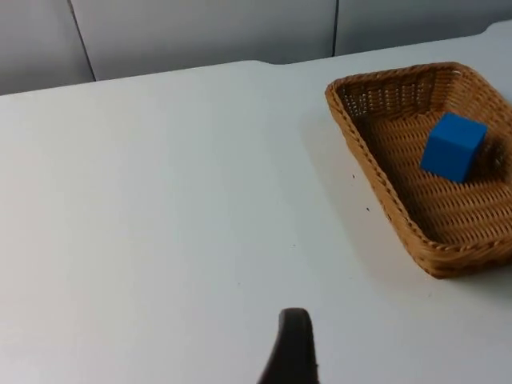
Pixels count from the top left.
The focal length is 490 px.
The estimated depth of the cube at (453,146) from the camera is 53.6 cm.
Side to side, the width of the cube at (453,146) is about 5.3 cm.
